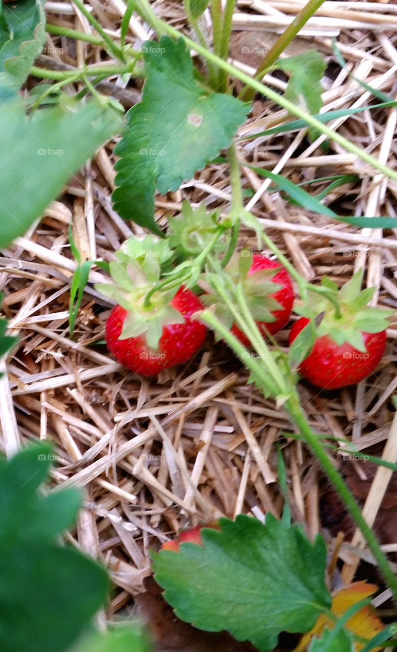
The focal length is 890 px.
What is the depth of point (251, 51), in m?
0.34
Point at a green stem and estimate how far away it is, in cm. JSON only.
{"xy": [85, 72], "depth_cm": 29.5}
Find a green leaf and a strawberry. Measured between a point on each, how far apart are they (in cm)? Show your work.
Green leaf: pixel (169, 132), depth: about 28.2 cm
Strawberry: pixel (152, 319), depth: about 28.2 cm
Difference in the image plane: about 5.9 cm
Depth difference = 28.2 - 28.2 = 0.0 cm
Total distance = sqrt(difference in the image plane^2 + depth difference^2) = sqrt(5.9^2 + 0.0^2) = 5.9 cm
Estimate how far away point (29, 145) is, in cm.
15.3
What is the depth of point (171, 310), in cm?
28.1
